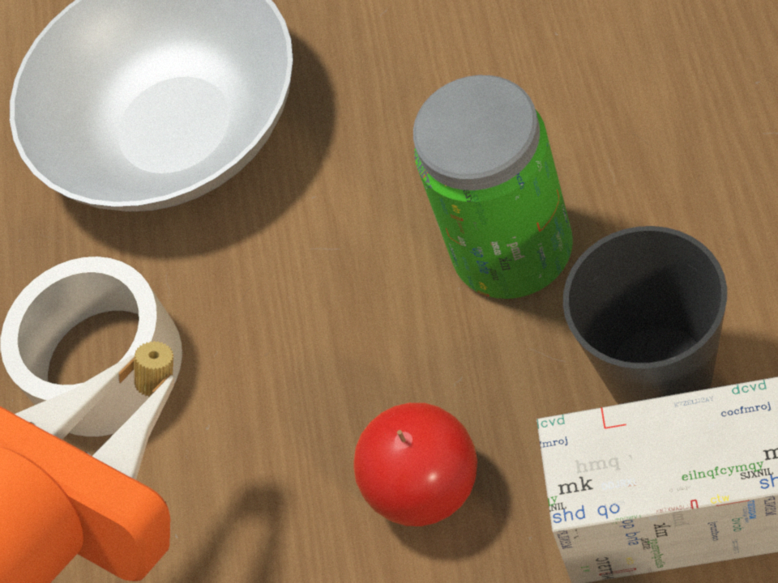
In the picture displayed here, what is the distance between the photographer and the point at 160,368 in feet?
3.132

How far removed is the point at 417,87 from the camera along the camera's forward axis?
3.813 ft

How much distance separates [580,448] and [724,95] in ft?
0.955

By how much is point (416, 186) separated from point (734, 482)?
31.6 centimetres

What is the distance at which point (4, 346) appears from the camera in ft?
3.521

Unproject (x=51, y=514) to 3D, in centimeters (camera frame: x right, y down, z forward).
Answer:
(-16.1, 10.7, 86.3)

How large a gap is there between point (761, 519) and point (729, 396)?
6.4 centimetres

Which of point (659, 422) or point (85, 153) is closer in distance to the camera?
point (659, 422)

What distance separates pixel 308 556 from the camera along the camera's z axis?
1016mm

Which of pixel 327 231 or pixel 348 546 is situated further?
pixel 327 231

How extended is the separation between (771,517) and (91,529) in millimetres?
341

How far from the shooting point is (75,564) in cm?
104.5

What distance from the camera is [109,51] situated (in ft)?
3.964

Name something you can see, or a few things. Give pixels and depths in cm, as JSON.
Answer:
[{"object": "bowl", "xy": [150, 98], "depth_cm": 120.1}]

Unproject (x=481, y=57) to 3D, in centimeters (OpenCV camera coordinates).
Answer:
(6.0, -15.0, 116.2)

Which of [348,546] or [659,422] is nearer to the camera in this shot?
[659,422]

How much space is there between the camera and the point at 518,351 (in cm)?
105.1

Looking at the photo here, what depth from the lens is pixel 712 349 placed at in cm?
95.2
